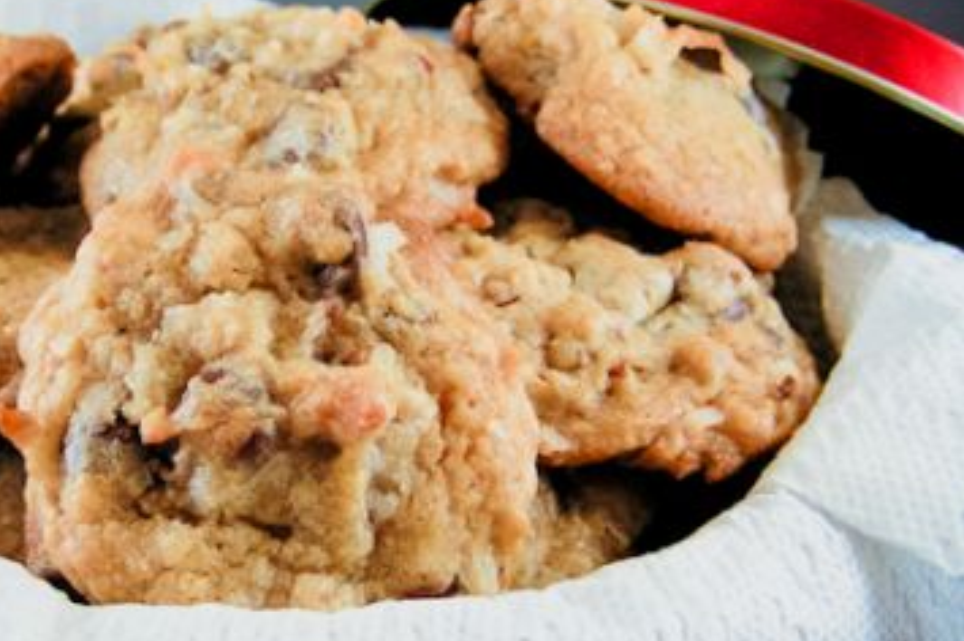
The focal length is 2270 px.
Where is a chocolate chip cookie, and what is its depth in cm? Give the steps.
Pixel: (267, 406)
Endpoints: (23, 351), (533, 460)
Apparent span = √((533 - 23)² + (460 - 351)²) = 522 px
True span ≈ 6.9 cm
Distance from the camera = focal length × true span / apparent span = 2270 × 6.9 / 522 = 30.0 cm
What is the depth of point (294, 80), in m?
0.35
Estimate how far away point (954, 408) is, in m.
0.33
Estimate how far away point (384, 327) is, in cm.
30.7
